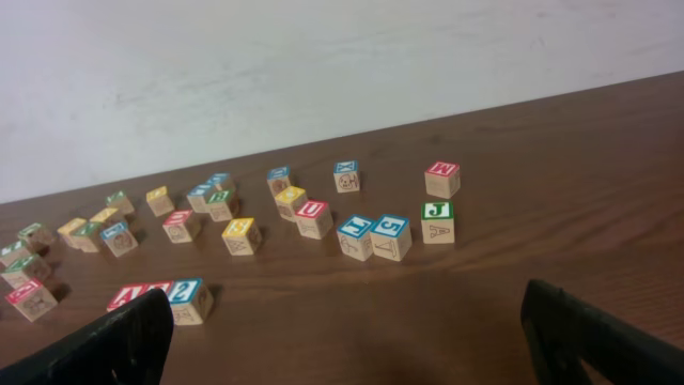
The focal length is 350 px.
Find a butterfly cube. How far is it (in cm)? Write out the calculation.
Pixel: (355, 229)
Endpoints: (354, 257), (355, 215)
Size in the image = √((355 - 354)² + (257 - 215)²) = 42 px
Actual size ≈ 4.2 cm
Depth = focal length × actual size / size in the image = 350 × 4.2 / 42 = 35.0 cm
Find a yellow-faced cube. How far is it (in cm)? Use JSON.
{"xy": [291, 199], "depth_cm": 41.7}
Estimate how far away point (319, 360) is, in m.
0.27
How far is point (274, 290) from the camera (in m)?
0.34
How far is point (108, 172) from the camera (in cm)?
67.4
